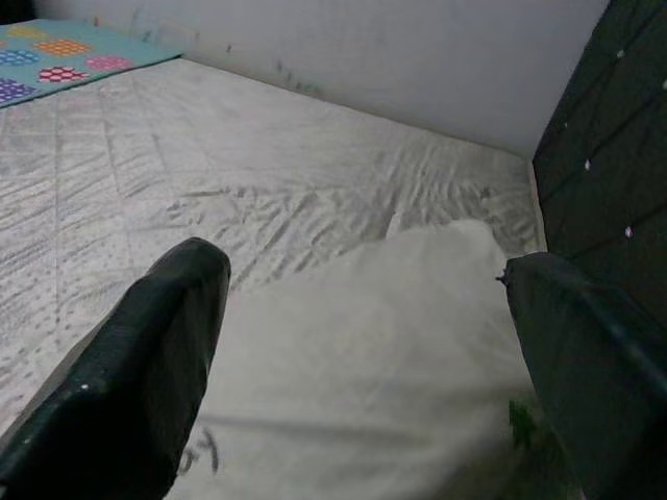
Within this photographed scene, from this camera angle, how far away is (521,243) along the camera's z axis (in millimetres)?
869

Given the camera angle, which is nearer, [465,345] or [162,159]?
[465,345]

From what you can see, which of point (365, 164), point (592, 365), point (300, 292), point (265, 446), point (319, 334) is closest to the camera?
point (592, 365)

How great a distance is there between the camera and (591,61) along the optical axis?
977mm

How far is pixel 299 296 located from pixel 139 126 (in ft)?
2.505

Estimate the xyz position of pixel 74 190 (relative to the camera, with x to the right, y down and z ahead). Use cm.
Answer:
(-45.6, -10.3, 76.6)

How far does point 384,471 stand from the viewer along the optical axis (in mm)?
309

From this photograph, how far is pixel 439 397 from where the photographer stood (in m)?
0.356

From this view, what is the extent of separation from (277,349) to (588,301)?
32.6cm

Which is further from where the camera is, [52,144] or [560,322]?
[52,144]

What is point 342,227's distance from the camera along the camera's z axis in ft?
2.687

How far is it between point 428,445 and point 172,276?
31.1cm

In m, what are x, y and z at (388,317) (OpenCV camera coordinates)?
(0.055, 0.066, 0.411)

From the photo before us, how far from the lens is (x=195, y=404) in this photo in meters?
0.082

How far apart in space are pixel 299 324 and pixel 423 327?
0.385ft

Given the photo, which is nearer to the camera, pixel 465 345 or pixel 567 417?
pixel 567 417

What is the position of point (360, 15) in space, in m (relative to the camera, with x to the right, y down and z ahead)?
(0.084, -0.664, 1.219)

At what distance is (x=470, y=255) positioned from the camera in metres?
0.539

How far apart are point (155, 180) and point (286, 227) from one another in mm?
279

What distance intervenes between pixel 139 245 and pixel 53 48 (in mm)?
998

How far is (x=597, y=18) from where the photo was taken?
3.370 ft

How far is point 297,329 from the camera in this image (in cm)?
39.6

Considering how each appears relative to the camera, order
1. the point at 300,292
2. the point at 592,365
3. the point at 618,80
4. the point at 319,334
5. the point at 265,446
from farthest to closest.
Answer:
the point at 618,80 > the point at 300,292 > the point at 319,334 > the point at 265,446 > the point at 592,365
